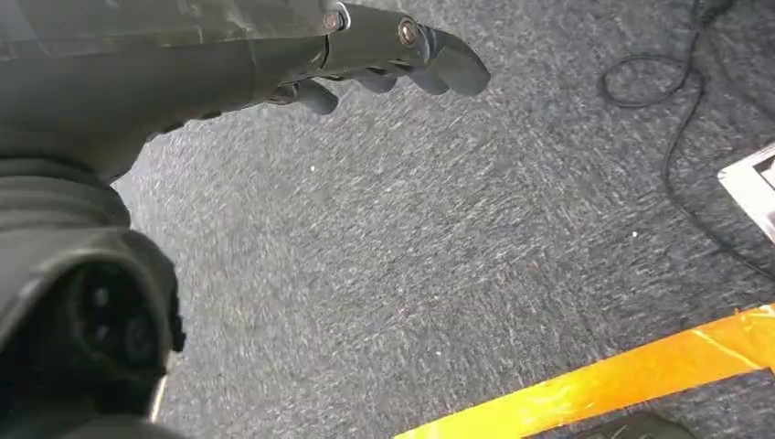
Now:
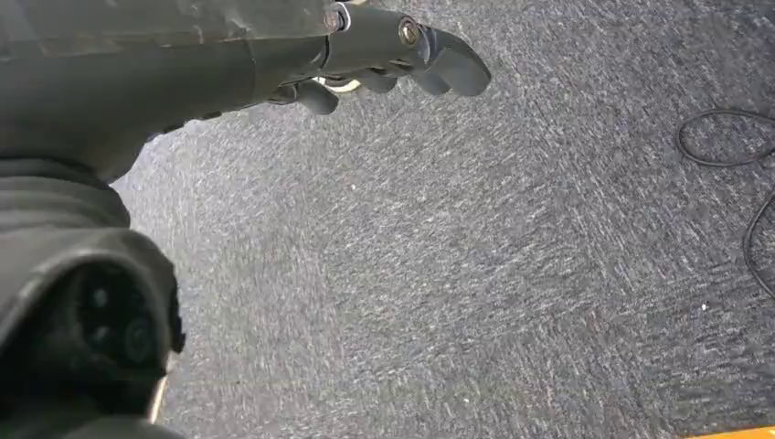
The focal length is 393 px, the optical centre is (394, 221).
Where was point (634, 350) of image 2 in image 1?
[580, 282]
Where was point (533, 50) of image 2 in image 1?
[468, 18]
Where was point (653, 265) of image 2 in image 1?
[590, 203]
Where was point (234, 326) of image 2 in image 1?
[209, 321]
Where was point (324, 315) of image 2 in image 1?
[298, 296]
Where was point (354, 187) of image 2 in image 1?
[313, 168]
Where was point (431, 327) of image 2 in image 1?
[400, 291]
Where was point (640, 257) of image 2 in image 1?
[578, 198]
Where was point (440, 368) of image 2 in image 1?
[412, 327]
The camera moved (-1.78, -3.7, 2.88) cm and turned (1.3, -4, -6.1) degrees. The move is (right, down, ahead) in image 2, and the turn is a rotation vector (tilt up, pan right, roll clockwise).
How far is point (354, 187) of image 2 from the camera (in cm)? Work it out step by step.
Same point in image 1: (313, 168)
Lens distortion: small
With the camera's turn undone = (313, 168) rotated by (-1.3, 4, 6.1) degrees = (347, 171)
Parallax in y = 171 - 187 = -16 px
Pixels from centre = 171 - 221 = -50 px
Depth = (focal length * move down - pixels from centre * move ahead) / parallax = (393 * (-3.7) - (-50) * 2.88) / (-16) = (-1454.1 - (-144)) / (-16) = -1310.1 / (-16) = 81.9 cm
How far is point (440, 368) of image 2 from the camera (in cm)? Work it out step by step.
Same point in image 1: (412, 327)
Lens distortion: small
With the camera's turn undone = (412, 327) rotated by (-1.3, 4, 6.1) degrees = (428, 340)
Parallax in y = 340 - 368 = -28 px
Pixels from centre = 340 - 221 = 119 px
Depth = (focal length * move down - pixels from centre * move ahead) / parallax = (393 * (-3.7) - 119 * 2.88) / (-28) = (-1454.1 - 342.72) / (-28) = -1796.82 / (-28) = 64.2 cm
